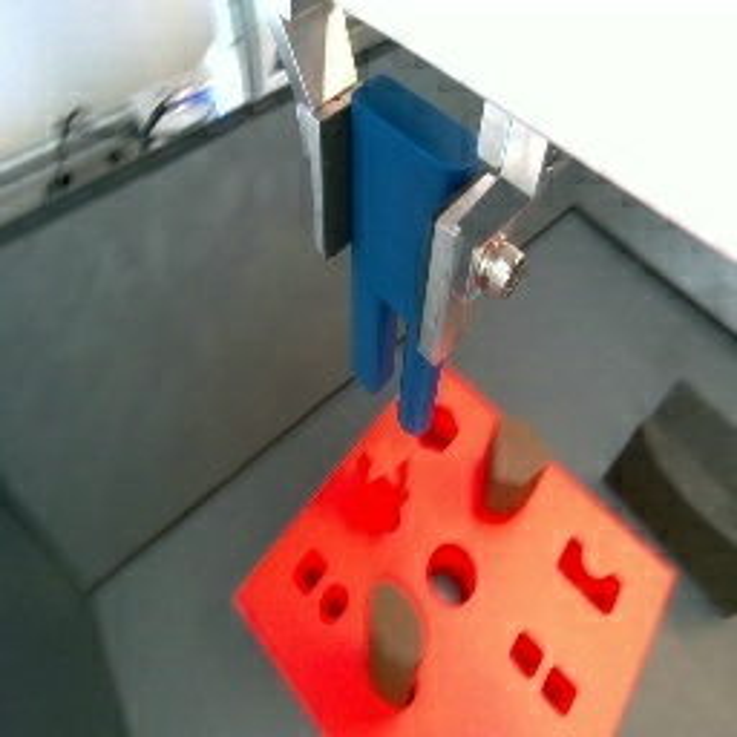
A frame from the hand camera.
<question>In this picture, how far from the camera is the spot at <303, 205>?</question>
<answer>Approximately 43.0 centimetres</answer>
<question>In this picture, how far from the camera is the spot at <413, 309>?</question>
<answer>Approximately 14.3 centimetres</answer>
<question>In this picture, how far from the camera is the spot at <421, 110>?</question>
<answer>Approximately 12.4 centimetres</answer>
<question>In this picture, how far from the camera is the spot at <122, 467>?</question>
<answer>Approximately 37.6 centimetres</answer>
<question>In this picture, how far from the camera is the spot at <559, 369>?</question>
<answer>Approximately 47.8 centimetres</answer>
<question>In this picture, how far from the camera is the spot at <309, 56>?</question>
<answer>Approximately 12.0 centimetres</answer>
